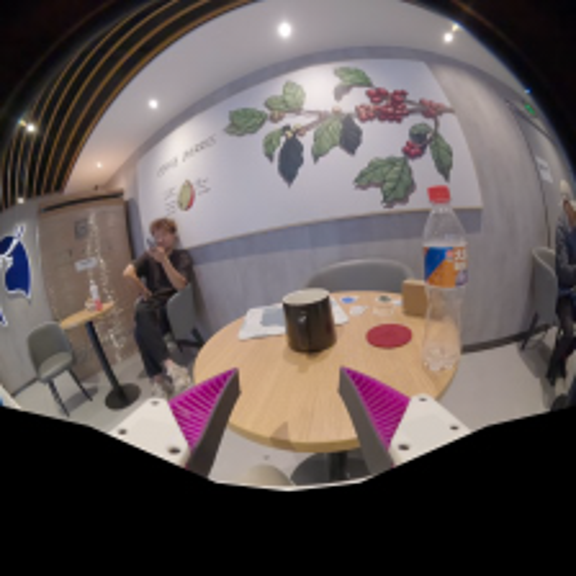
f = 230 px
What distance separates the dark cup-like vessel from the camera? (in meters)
0.39 meters, roughly.
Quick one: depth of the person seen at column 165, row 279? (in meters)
The person seen at column 165, row 279 sits about 1.79 meters away.
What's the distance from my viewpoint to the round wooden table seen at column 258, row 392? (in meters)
The depth is 0.32 meters.
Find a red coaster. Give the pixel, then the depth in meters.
column 389, row 335, 0.40 meters
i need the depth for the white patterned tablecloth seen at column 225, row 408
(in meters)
I don't see the white patterned tablecloth anywhere in the frame.
